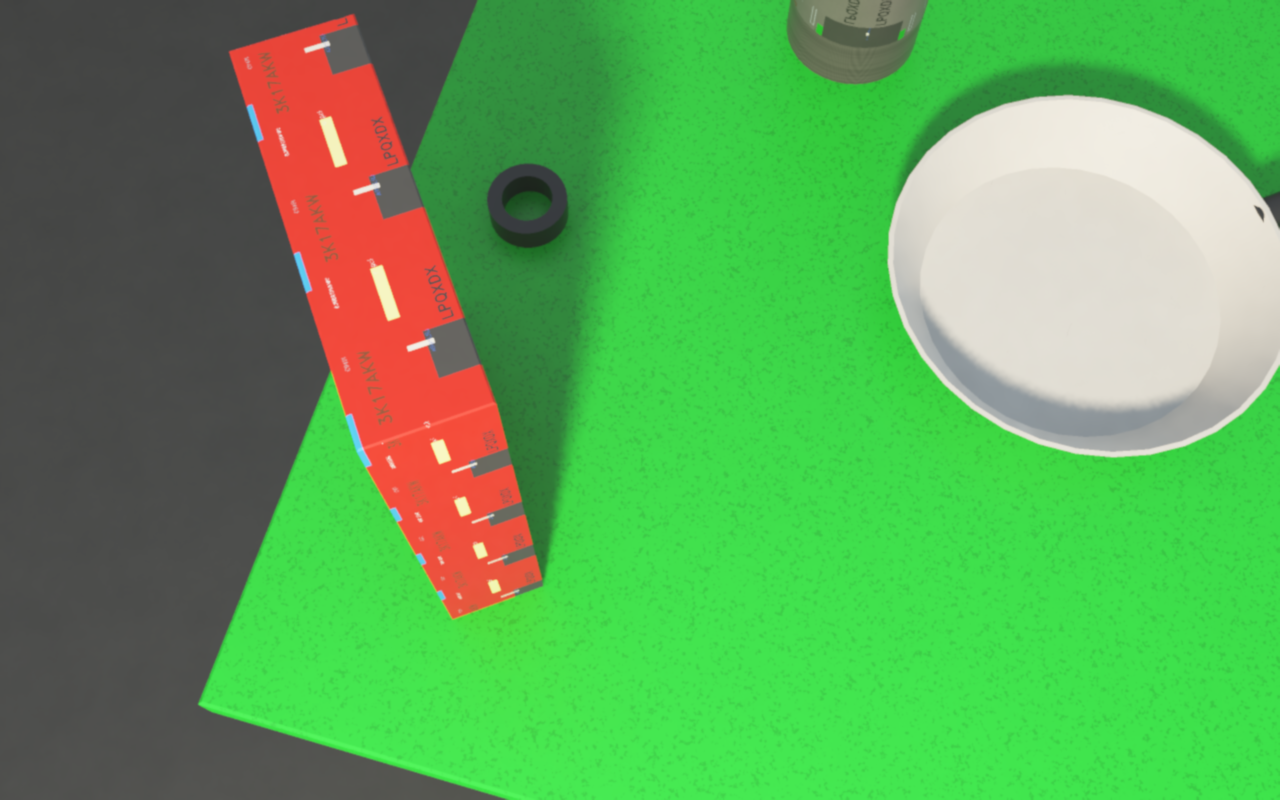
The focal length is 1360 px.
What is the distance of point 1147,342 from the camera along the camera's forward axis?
0.83 metres

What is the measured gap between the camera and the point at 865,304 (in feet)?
2.78

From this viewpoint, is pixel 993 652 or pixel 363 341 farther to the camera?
pixel 993 652

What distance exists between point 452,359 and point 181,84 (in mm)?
1602

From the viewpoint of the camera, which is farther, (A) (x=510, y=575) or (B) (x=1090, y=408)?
(B) (x=1090, y=408)

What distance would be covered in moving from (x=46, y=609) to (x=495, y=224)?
3.592 feet

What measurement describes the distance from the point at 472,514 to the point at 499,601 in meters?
0.17

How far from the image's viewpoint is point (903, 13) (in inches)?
33.34

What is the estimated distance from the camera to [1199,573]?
2.576 ft

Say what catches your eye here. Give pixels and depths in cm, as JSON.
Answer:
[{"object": "pan", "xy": [1089, 275], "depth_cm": 85.2}]

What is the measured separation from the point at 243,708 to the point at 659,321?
1.089 feet

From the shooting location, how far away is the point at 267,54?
0.57 metres

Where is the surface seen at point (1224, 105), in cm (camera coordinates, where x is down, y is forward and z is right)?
(-19.6, 90.3, 38.8)

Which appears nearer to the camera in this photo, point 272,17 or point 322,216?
point 322,216

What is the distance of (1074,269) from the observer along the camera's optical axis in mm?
853

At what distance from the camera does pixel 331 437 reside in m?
0.81

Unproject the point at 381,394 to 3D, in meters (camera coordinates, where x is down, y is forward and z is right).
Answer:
(-0.002, 0.516, -0.098)

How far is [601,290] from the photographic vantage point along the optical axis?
0.85m
